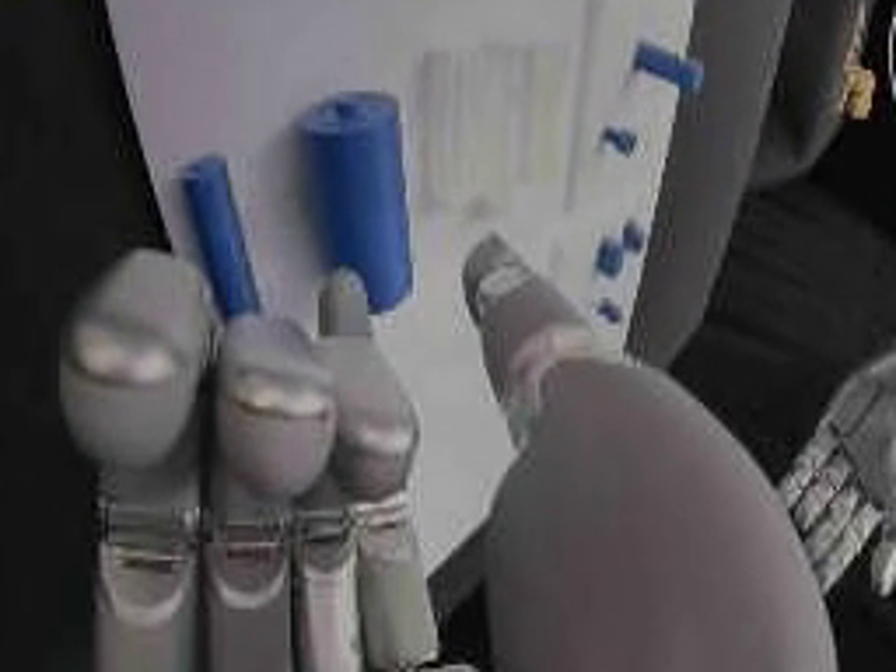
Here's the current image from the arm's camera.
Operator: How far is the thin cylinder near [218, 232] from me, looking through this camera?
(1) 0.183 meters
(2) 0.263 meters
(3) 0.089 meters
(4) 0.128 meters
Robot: 4
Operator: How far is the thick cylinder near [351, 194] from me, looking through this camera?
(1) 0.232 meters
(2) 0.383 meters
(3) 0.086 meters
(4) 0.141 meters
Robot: 4
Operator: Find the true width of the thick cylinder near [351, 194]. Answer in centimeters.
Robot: 3.1 centimeters.
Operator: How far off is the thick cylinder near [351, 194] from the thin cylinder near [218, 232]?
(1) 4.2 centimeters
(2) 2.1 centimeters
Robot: 1
